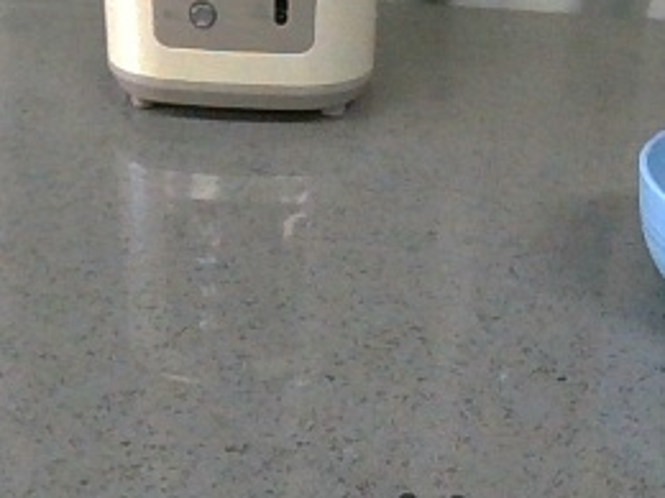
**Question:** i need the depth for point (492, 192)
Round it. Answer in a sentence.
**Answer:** Along the camera's viewing axis, point (492, 192) is 51 cm out.

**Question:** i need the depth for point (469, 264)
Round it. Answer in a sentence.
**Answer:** Along the camera's viewing axis, point (469, 264) is 45 cm out.

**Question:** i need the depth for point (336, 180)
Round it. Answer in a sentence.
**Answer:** Along the camera's viewing axis, point (336, 180) is 52 cm out.

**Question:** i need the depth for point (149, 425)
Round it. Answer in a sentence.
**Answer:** Along the camera's viewing axis, point (149, 425) is 34 cm out.

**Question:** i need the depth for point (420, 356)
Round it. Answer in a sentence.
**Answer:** Along the camera's viewing axis, point (420, 356) is 38 cm out.

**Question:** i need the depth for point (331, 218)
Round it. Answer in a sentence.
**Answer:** Along the camera's viewing axis, point (331, 218) is 48 cm out.

